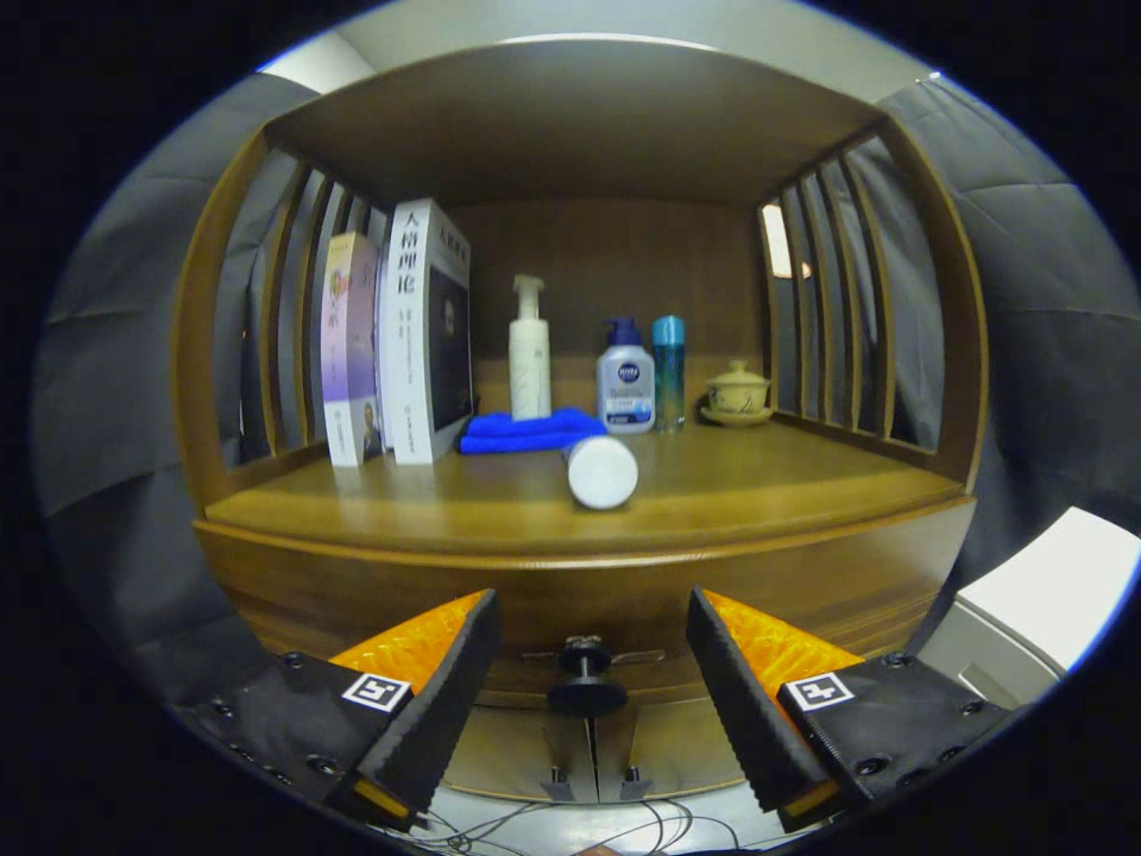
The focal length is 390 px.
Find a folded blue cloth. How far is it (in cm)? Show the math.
Pixel: (527, 430)
Edges: (462, 435), (604, 426)
Apparent size = √((604 - 462)² + (435 - 426)²) = 142 px
Physical size ≈ 13.0 cm
Distance from the camera = focal length · physical size / apparent size = 390 · 13.0 / 142 = 35.7 cm
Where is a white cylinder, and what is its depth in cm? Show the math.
Pixel: (601, 471)
Edges: (567, 473), (638, 473)
Apparent size = 638 - 567 = 71 px
Physical size ≈ 3.6 cm
Distance from the camera = focal length · physical size / apparent size = 390 · 3.6 / 71 = 19.8 cm
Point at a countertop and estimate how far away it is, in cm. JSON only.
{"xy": [402, 505], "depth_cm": 20.8}
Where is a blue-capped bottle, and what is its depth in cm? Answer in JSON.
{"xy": [625, 378], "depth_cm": 38.8}
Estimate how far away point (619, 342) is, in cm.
38.8
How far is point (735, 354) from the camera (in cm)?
49.3
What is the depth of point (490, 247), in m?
0.447
